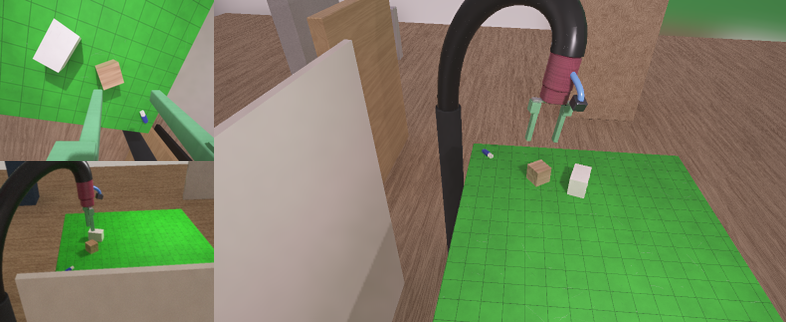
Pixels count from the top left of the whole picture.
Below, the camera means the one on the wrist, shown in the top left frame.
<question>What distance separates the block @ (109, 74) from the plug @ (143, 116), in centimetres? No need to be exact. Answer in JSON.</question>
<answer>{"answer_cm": 18}</answer>
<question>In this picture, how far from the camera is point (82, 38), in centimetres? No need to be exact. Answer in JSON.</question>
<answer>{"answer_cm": 21}</answer>
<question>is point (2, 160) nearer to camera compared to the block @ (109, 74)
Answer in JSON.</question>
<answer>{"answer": false}</answer>
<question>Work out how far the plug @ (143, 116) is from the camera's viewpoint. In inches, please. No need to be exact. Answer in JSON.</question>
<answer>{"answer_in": 12}</answer>
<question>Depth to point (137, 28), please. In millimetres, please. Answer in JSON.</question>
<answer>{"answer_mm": 227}</answer>
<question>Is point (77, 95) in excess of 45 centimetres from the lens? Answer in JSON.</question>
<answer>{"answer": false}</answer>
